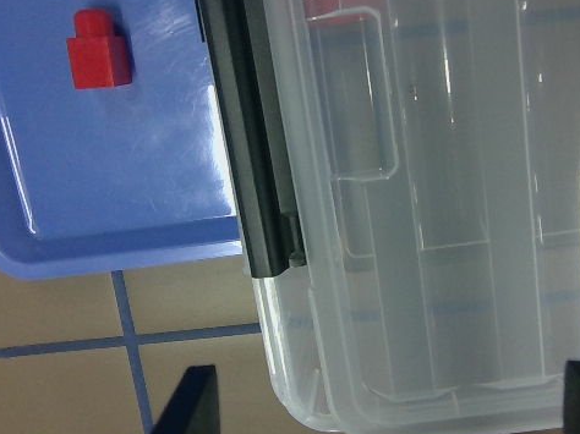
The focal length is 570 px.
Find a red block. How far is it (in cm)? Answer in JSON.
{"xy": [97, 50], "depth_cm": 40.9}
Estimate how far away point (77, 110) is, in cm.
44.8
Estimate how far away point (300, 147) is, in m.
0.278
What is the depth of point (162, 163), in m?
0.458
